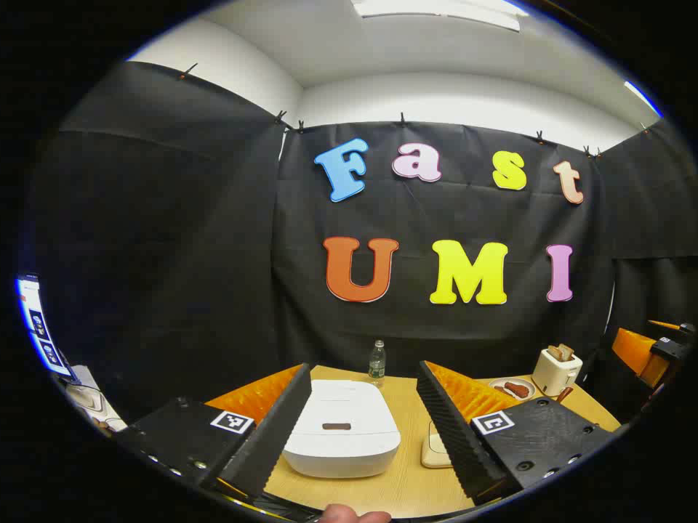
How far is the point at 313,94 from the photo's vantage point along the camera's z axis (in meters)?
1.115

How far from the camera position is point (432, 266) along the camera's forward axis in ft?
2.759

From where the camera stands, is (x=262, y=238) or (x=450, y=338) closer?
(x=450, y=338)

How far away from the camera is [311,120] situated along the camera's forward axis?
3.555 ft

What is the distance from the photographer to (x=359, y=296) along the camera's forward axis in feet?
2.937

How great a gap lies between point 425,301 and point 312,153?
2.993 ft

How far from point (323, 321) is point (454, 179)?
2.821 ft

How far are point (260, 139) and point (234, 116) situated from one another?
0.628 feet

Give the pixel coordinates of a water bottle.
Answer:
(377, 362)

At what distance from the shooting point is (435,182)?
2.834 ft

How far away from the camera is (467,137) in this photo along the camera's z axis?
0.828 metres

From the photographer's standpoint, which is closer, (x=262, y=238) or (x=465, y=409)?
(x=465, y=409)

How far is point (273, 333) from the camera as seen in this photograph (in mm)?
929

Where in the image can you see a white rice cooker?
(342, 427)

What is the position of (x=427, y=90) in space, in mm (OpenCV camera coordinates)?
(426, -1156, 949)

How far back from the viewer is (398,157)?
90.5 centimetres

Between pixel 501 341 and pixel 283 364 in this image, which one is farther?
pixel 283 364

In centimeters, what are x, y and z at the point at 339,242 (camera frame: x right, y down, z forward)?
(-3.7, -8.9, 93.8)

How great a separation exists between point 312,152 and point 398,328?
3.218ft

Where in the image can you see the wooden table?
(387, 494)
